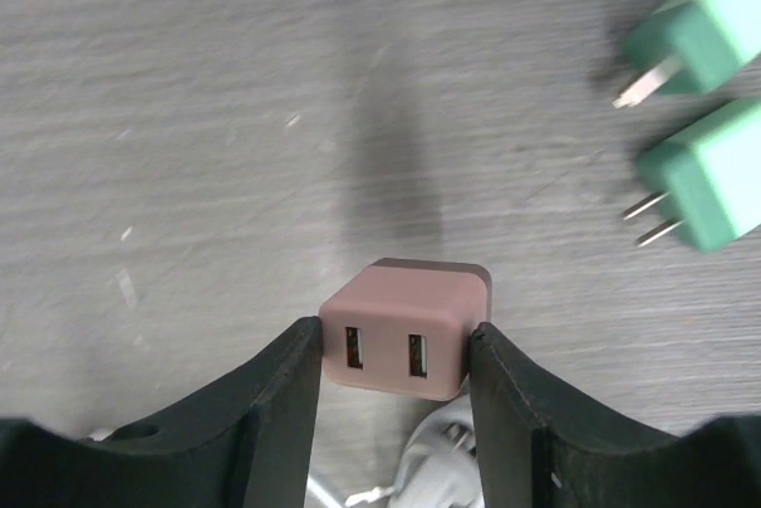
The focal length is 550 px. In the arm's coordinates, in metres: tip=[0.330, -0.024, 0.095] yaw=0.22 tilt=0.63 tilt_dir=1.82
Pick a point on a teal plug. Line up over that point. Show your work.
Teal plug: pixel (726, 172)
Spot straight below the gripper: (392, 332)
Error right in the picture ~ 0.115 m
Error up in the picture ~ 0.041 m
Picture right, in the arm's axes = (cos(yaw), sin(yaw)) = (cos(0.22), sin(0.22)) = (0.976, 0.218)
Picture up, in the arm's axes = (-sin(yaw), cos(yaw)) = (-0.218, 0.976)
Move = error right * picture right + error up * picture up = 0.115 * (0.976, 0.218) + 0.041 * (-0.218, 0.976) = (0.103, 0.065) m
New position = tip + move = (0.330, -0.024) + (0.103, 0.065) = (0.433, 0.041) m
Distance to move = sqrt(0.103**2 + 0.065**2) = 0.122 m
Lined up to begin with (within 0.02 m)? 0.122 >= 0.02, so no
